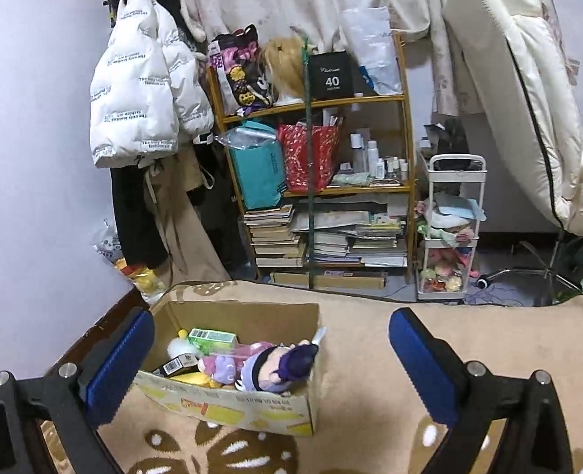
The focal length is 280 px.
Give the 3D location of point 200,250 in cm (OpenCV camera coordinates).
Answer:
(-38.7, 5.8, 115.1)

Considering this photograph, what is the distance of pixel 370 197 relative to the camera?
3.462 feet

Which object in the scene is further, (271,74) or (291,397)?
(271,74)

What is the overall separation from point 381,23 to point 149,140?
0.850 meters

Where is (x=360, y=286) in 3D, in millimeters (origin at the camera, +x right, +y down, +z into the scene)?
(295, 210, 1149)

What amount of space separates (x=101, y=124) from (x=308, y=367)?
2.683 feet

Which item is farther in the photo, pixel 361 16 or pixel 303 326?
pixel 361 16

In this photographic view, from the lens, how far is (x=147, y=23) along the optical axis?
2.115 feet

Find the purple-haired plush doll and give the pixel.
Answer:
(274, 366)

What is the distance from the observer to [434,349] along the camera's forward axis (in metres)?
0.077

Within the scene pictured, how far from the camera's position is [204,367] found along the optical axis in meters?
0.322

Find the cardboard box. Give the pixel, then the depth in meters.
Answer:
(228, 404), 0.263 meters

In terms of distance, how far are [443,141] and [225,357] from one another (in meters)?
0.792

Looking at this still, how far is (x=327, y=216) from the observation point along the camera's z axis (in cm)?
110.4

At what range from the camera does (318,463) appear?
25.2cm

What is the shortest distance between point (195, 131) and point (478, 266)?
130.3 centimetres

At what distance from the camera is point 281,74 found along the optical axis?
2.881ft

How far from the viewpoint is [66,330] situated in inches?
34.67

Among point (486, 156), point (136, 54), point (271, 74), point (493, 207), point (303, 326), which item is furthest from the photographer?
point (493, 207)
